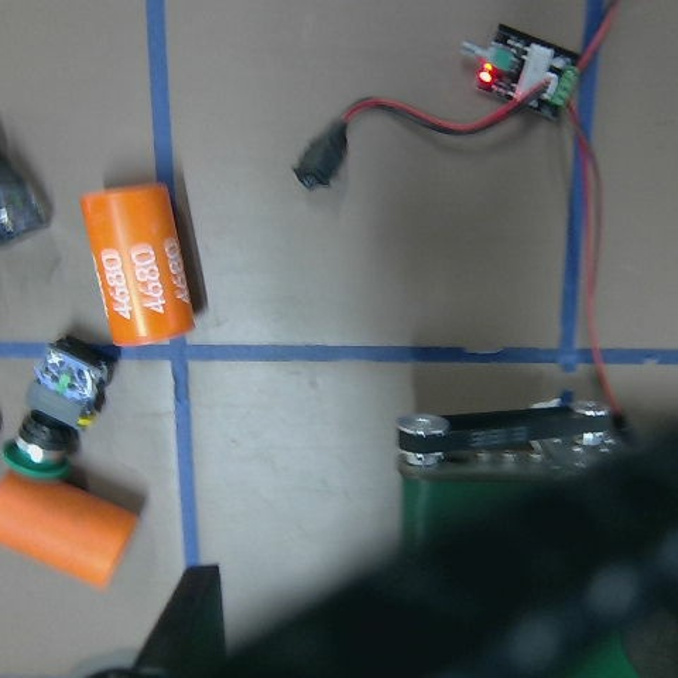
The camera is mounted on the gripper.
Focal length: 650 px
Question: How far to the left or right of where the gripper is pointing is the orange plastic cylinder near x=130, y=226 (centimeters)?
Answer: That's 13.9 centimeters to the left.

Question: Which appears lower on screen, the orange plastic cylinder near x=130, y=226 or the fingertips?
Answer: In the picture, the fingertips appear lower than the orange plastic cylinder near x=130, y=226.

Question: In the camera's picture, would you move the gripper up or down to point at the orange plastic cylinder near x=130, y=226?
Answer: In the picture, up.

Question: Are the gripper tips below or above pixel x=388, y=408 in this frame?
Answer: In the frame, the gripper tips are below pixel x=388, y=408.

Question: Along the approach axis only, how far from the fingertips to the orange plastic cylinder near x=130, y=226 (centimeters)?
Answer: 20.0 centimeters more.

